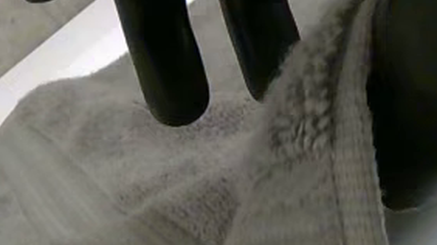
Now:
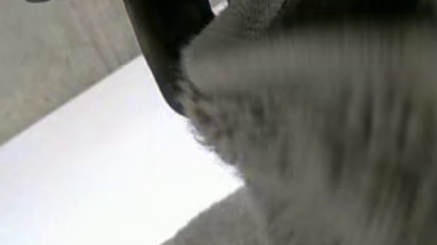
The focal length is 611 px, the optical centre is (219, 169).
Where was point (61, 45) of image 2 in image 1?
[3, 7]
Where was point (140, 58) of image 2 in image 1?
[86, 10]
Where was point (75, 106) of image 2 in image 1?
[25, 64]
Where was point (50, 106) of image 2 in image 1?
[2, 68]
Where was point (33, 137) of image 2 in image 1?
out of view
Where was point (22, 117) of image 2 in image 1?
out of view
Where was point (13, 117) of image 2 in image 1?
out of view
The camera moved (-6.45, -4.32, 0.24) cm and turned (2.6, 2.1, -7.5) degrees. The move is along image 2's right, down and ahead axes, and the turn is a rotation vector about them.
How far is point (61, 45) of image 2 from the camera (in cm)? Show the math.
Match in image 1: (3, 7)
Lens distortion: small
Corrected for the turn = (3, 7) rotated by (-2.6, -2.1, 7.5) degrees = (2, 6)
Disparity in x = 2 - 61 = -59 px
Pixels from centre = 2 - 219 = -217 px
Depth = (focal length · move right - pixels from centre · move ahead) / disparity = (611 · (-6.45) - (-217) · 0.24) / (-59) = (-3940.95 - (-52.08)) / (-59) = -3888.87 / (-59) = 65.9 cm
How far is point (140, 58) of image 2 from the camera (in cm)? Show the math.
Match in image 1: (86, 10)
Lens distortion: small
Corrected for the turn = (86, 10) rotated by (-2.6, -2.1, 7.5) degrees = (84, 21)
Disparity in x = 84 - 140 = -56 px
Pixels from centre = 84 - 219 = -135 px
Depth = (focal length · move right - pixels from centre · move ahead) / disparity = (611 · (-6.45) - (-135) · 0.24) / (-56) = (-3940.95 - (-32.4)) / (-56) = -3908.55 / (-56) = 69.8 cm
